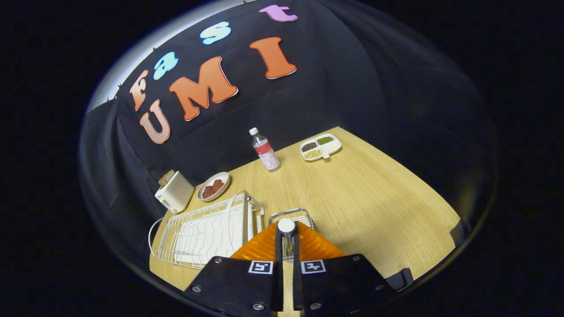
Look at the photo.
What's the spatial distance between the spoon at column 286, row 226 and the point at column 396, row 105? 32.6 inches
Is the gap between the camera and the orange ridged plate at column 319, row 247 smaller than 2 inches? no
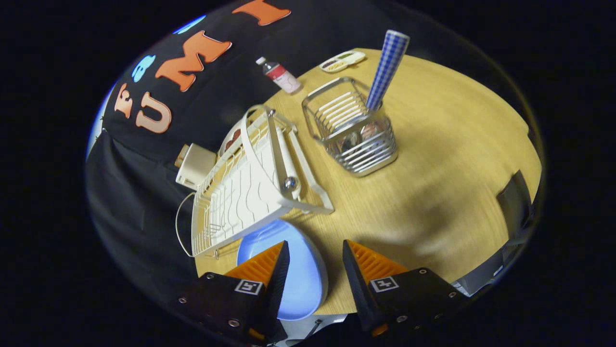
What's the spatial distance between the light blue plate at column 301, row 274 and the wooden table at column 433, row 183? 8.4 inches
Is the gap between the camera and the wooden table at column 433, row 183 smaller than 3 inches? no
